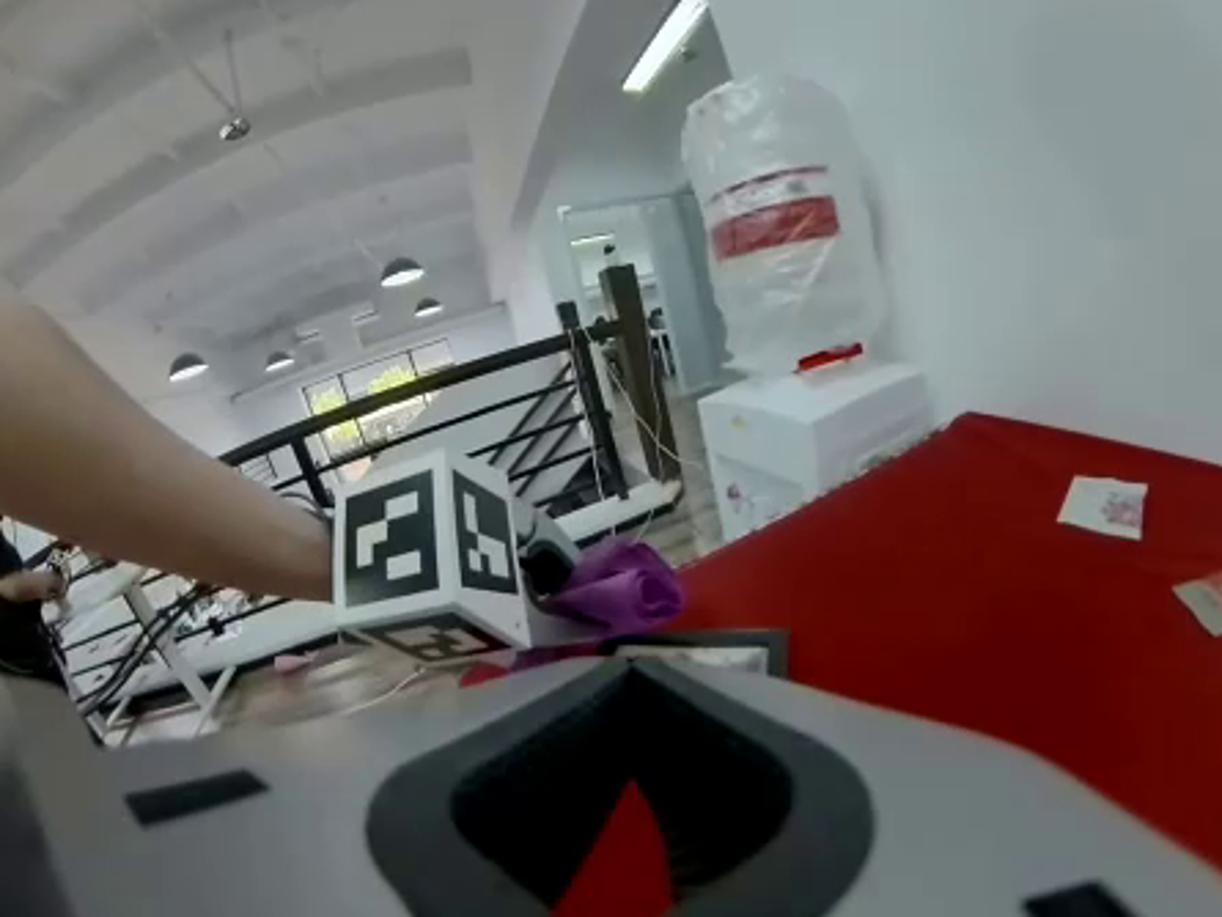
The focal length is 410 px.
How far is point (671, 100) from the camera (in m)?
3.204
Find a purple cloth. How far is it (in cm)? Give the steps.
Pixel: (624, 588)
Edge pixels: (577, 562), (658, 624)
Span in the image = √((658 − 577)² + (624 − 562)²) = 102 px
Physical span ≈ 7.2 cm
Depth = focal length × physical span ÷ span in the image = 410 × 7.2 ÷ 102 = 28.9 cm
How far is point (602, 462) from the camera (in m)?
2.312
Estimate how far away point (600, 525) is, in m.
2.213
